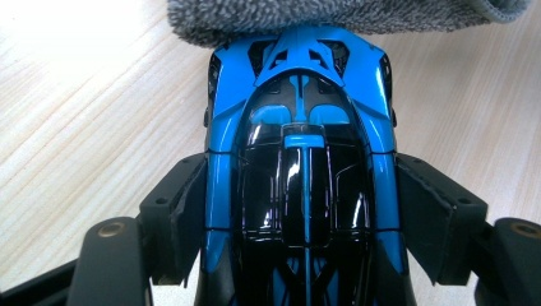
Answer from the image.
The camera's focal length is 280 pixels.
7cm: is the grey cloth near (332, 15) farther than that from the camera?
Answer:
yes
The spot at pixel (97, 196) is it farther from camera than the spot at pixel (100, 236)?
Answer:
yes
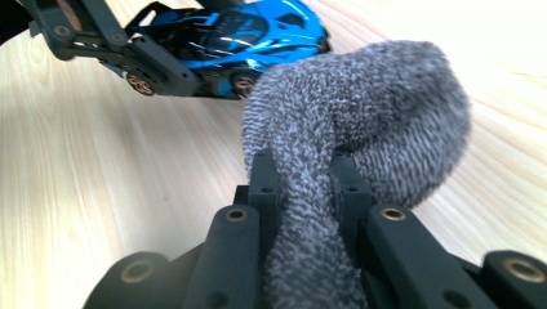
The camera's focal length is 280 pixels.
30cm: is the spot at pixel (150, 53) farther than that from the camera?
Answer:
no
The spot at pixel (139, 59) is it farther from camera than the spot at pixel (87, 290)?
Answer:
no
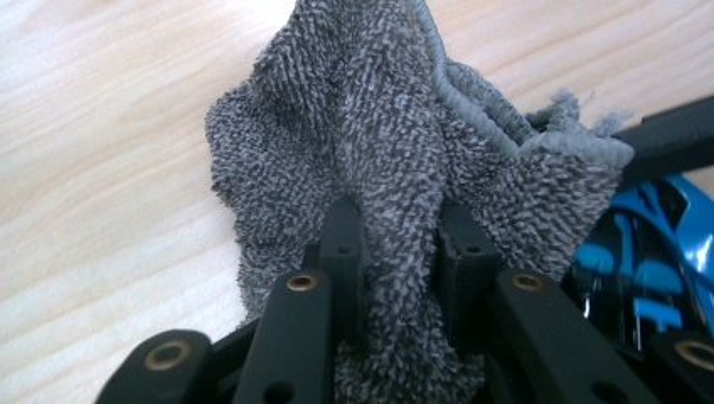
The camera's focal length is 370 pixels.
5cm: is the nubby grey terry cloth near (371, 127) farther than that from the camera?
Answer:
yes
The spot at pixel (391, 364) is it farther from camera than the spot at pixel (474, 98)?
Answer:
no
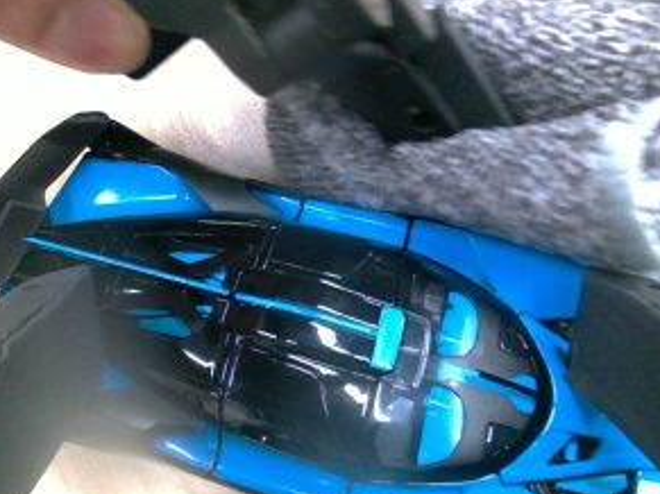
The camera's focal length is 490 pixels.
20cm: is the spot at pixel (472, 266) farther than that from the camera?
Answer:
no
